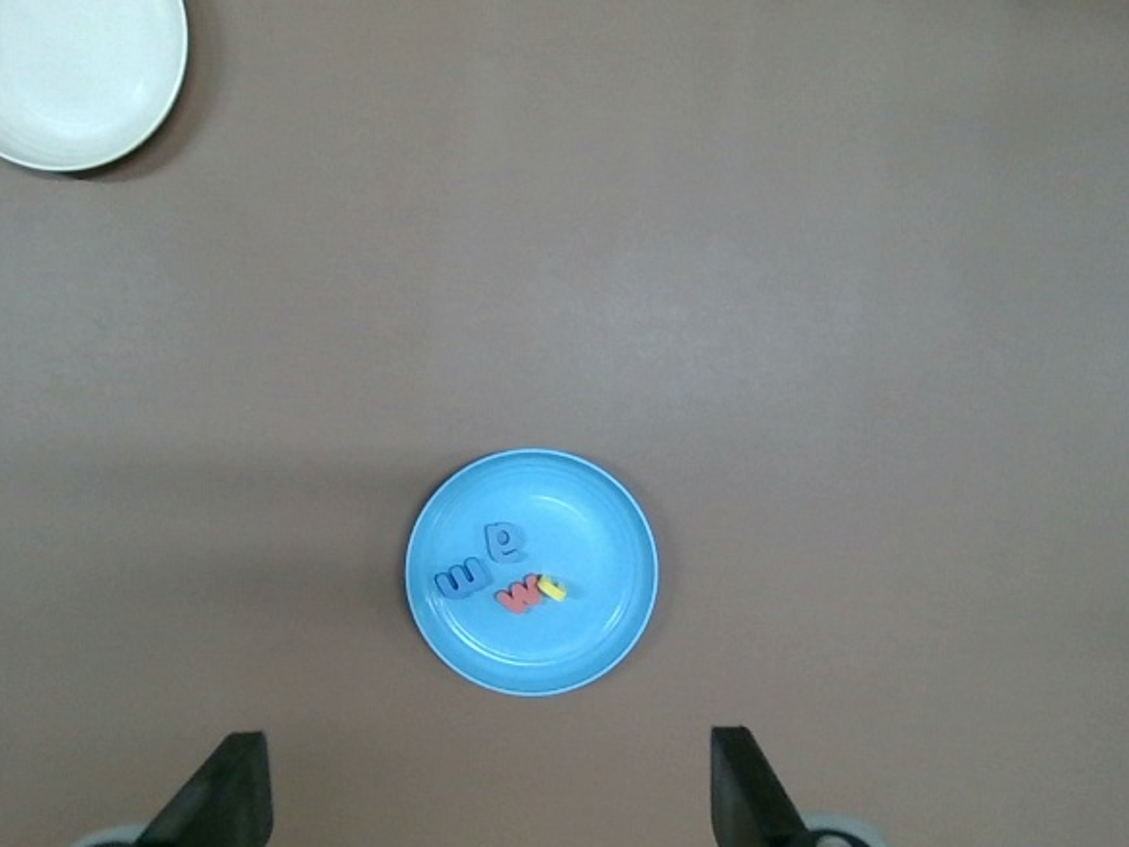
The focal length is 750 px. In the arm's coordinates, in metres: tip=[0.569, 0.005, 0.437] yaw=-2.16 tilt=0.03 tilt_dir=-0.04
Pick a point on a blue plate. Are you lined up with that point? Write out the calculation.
Blue plate: pixel (530, 513)
Spot straight below the gripper: (532, 494)
Gap right in the image ≈ -0.002 m
Gap up in the image ≈ -0.016 m
Image right, in the arm's axes = (cos(yaw), sin(yaw)) = (cos(-2.16), sin(-2.16)) = (-0.556, -0.831)
Image up, in the arm's axes = (-sin(yaw), cos(yaw)) = (0.831, -0.556)
Move = gap right * image right + gap up * image up = -0.002 * (-0.556, -0.831) + (-0.016) * (0.831, -0.556) = (-0.012, 0.011) m
Target = tip + move = (0.569, 0.005) + (-0.012, 0.011) = (0.557, 0.016) m
Length of the move = sqrt((-0.012)^2 + 0.011^2) = 0.016 m
Lined up (within 0.02 m)? 0.016 < 0.02, so yes
